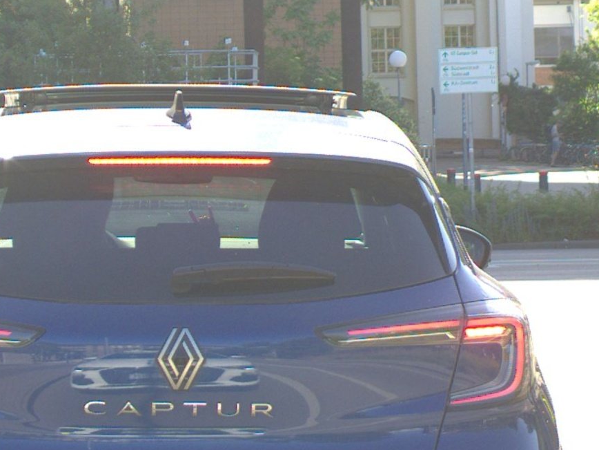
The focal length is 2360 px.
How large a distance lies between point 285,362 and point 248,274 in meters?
0.20

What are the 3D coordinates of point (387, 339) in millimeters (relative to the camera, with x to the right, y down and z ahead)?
(183, 235, 4940)

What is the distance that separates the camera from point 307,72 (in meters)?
63.7

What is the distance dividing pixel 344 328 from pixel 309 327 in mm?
74

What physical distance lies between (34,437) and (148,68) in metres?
36.2

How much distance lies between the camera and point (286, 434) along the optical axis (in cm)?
488

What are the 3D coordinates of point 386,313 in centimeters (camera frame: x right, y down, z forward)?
(18, 19, 502)

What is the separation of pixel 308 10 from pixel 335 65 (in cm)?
383

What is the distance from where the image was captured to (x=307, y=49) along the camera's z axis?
63.8 m

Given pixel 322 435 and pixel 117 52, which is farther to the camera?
pixel 117 52

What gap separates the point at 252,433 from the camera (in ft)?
16.1

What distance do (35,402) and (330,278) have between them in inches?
28.1

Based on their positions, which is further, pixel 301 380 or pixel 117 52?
pixel 117 52

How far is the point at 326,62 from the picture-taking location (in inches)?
2652

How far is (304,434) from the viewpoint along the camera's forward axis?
488cm

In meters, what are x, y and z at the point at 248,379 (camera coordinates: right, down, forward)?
(-0.10, 0.32, 4.87)

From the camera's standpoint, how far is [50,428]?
4.89 metres

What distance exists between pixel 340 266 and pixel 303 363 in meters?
0.23

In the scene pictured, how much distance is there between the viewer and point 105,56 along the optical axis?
41248mm

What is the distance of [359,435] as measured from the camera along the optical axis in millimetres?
4916
